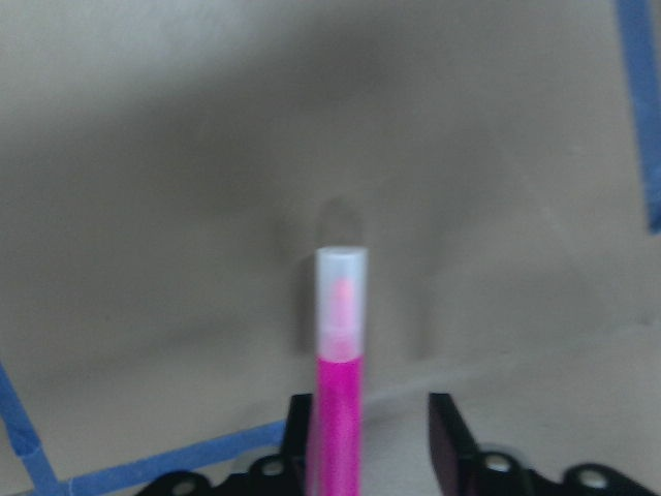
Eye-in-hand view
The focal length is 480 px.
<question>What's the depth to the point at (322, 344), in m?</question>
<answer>0.157m</answer>
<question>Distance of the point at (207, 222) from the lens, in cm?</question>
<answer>16.3cm</answer>
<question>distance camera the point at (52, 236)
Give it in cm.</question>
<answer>16.5cm</answer>
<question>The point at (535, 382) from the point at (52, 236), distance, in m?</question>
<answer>0.178m</answer>
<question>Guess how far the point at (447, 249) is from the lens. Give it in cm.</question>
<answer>16.3cm</answer>
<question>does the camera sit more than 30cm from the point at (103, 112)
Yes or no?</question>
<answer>no</answer>
